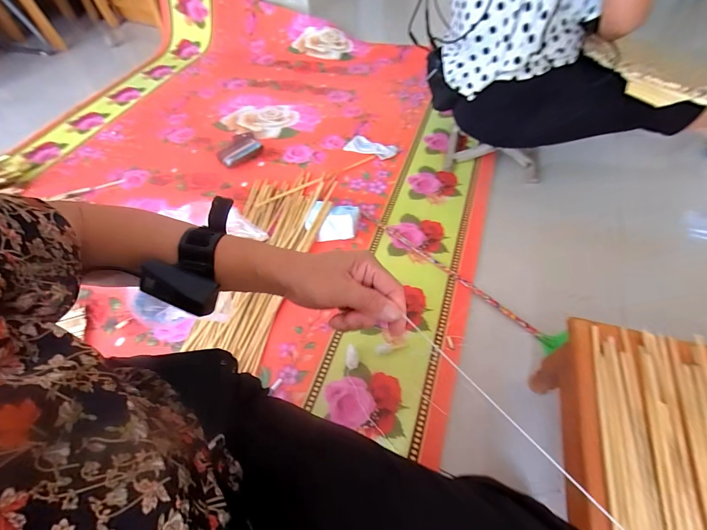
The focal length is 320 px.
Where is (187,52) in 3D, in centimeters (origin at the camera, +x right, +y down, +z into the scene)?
(-82.5, -105.8, 159.8)

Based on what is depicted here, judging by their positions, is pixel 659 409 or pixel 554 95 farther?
pixel 554 95

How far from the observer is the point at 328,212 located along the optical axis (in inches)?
36.56

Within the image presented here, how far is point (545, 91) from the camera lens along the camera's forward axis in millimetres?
785

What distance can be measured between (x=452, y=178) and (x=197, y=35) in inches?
61.03

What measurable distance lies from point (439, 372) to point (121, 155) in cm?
130.6

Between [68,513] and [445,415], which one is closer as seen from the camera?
[68,513]

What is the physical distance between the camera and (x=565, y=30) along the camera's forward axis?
0.75 meters

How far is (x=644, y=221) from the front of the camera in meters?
1.22

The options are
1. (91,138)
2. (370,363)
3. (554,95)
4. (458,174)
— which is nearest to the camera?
(370,363)

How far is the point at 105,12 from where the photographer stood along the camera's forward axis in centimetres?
179.1

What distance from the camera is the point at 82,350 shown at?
0.614ft

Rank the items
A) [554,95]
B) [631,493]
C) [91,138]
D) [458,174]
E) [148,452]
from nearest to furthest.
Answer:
[148,452], [631,493], [554,95], [458,174], [91,138]

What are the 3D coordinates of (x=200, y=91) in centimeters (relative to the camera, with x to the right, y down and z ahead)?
(-68.6, -77.5, 143.6)

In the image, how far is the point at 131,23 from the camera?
1.77m

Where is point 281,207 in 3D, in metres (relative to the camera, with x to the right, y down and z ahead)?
(-0.221, -0.177, 0.982)

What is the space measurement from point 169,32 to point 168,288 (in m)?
1.97

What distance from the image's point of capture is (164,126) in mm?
1257

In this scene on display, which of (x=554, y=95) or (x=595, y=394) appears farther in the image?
(x=554, y=95)

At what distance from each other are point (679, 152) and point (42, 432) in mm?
1629

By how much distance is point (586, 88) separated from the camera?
0.77 metres

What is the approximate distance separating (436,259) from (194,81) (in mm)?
1390

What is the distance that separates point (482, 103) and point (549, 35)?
0.18m
